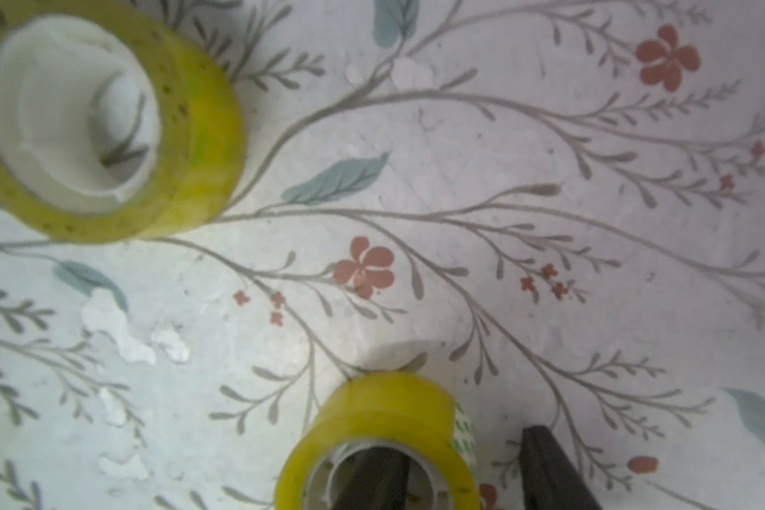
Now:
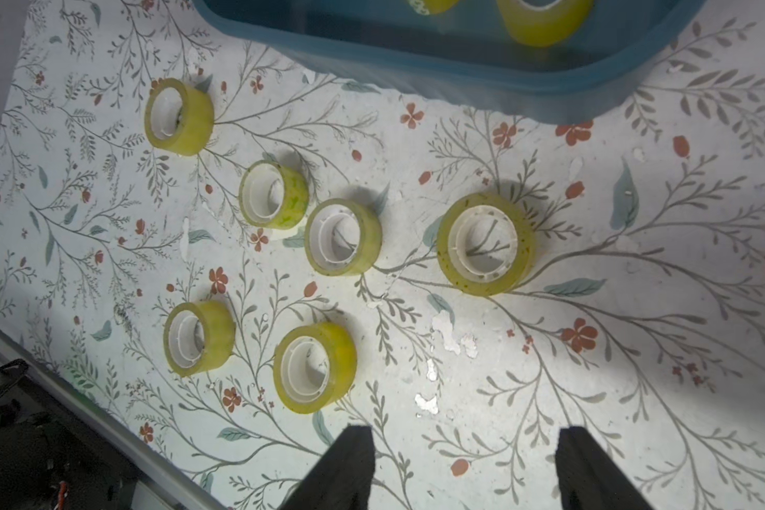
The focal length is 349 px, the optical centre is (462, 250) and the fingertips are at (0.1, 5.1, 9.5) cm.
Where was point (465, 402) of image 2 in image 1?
[194, 443]
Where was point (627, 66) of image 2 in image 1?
out of view
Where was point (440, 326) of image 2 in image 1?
[102, 323]
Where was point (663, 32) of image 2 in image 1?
out of view
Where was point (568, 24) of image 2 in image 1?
out of view
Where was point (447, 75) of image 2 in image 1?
out of view
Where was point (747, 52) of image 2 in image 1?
out of view
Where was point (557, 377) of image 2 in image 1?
[342, 350]
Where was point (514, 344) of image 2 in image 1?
[254, 315]
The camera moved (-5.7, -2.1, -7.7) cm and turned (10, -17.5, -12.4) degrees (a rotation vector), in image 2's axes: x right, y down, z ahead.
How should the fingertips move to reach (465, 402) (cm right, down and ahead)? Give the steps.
Match in image 1: (194, 443)
Lens distortion: small
Corrected for the turn = (194, 443) rotated by (-10, 17.5, 12.4) degrees = (283, 437)
Disparity in x = 283 - 465 = -182 px
Pixels from centre = 283 - 462 = -179 px
Depth = (focal length * move right - pixels from centre * move ahead) / disparity = (349 * (-5.7) - (-179) * (-7.7)) / (-182) = (-1989.3 - 1378.3) / (-182) = -3367.6 / (-182) = 18.5 cm
Right of the camera ≈ 0.1 cm
Down from the camera ≈ 7.5 cm
Offset = (right, down, depth) - fingertips = (0.1, 7.5, 18.5) - (0.1, 5.1, 9.5) = (0.0, 2.4, 9.0) cm
Between the fingers? no
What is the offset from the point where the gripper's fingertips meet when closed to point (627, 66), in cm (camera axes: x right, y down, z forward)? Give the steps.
Match in image 1: out of view, so can't triangulate
Depth by eye ≈ 10.7 cm
Right of the camera ≈ 5.1 cm
Down from the camera ≈ -5.3 cm
Offset = (right, down, depth) - fingertips = (5.1, -5.3, 10.7) - (0.1, 5.1, 9.5) = (5.0, -10.4, 1.2) cm
Between the fingers? no
